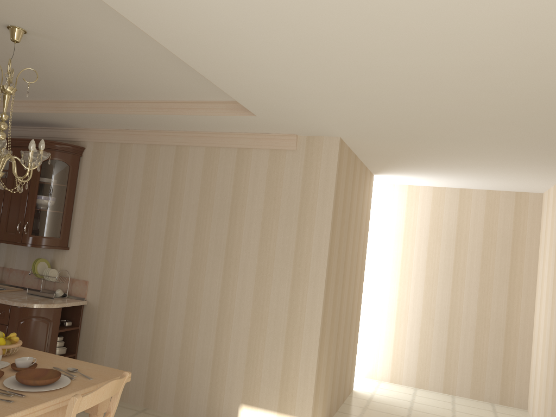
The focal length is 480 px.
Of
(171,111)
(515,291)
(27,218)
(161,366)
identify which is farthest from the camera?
(515,291)

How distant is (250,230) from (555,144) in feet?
7.88

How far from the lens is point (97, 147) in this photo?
475 centimetres

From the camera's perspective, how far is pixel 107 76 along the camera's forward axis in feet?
10.9

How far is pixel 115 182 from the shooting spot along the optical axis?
4633 millimetres

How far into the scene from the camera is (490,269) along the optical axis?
5.76 metres

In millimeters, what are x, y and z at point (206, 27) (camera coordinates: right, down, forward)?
(-316, -800, 2134)

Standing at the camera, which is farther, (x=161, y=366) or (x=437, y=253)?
(x=437, y=253)

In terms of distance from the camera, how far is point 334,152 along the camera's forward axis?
3.93 metres

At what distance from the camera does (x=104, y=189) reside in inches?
184

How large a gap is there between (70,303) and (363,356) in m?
3.61

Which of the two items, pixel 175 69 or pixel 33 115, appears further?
pixel 33 115

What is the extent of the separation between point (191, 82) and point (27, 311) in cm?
248

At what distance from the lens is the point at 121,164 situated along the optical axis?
15.2 feet

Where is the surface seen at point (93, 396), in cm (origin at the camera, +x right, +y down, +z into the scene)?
(-84, 86, 220)

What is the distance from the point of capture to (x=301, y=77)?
2631 mm

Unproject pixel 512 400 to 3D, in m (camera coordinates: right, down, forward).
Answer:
(2.70, 2.21, 5.54)

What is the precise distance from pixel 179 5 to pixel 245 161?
229 centimetres

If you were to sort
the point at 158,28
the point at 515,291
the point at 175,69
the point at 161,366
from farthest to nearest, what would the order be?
the point at 515,291
the point at 161,366
the point at 175,69
the point at 158,28

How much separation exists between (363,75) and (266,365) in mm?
2512

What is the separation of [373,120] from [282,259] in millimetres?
1371

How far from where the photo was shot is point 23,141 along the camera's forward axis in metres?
4.65
